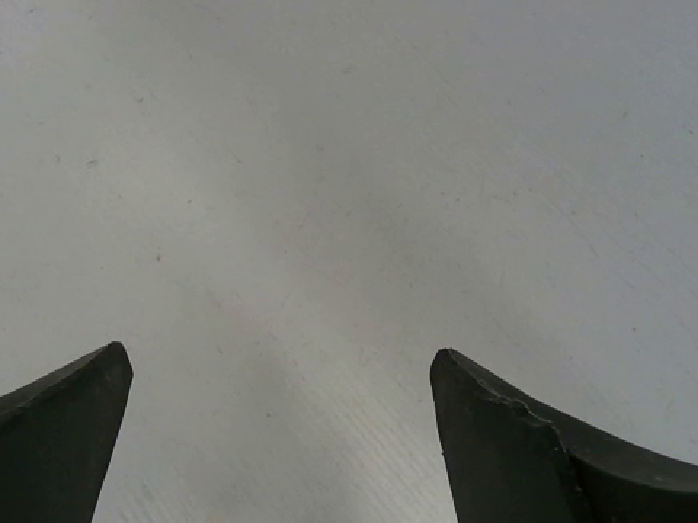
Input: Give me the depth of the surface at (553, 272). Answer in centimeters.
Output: 29.9 centimeters
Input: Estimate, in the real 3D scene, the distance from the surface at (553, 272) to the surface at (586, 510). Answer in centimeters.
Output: 24.0 centimeters
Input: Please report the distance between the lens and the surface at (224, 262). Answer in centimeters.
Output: 28.5 centimeters
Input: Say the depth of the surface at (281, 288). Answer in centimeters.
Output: 28.3 centimeters
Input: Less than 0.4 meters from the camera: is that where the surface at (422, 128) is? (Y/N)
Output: Y
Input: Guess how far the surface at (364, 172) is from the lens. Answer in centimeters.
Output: 30.9 centimeters
